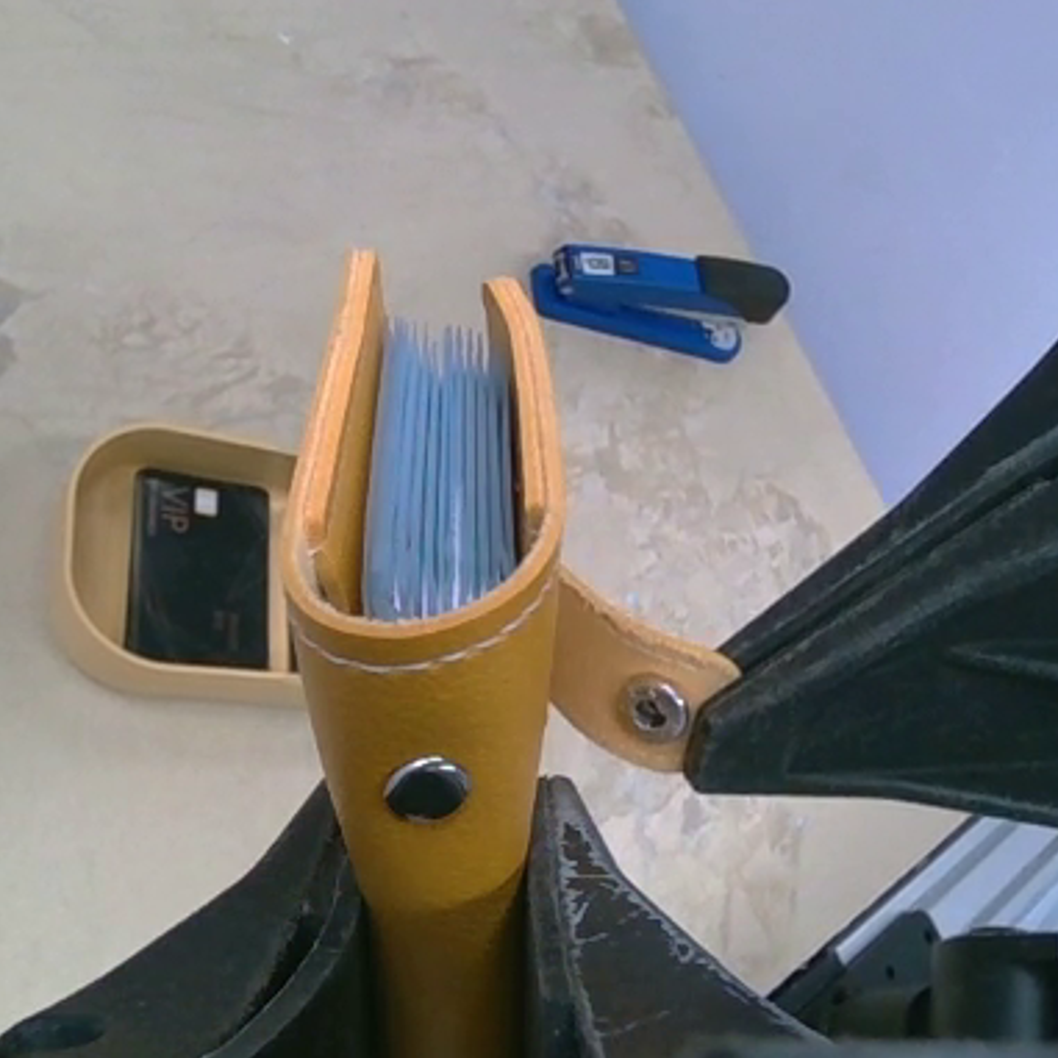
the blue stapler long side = 14.7 cm
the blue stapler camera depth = 67.7 cm
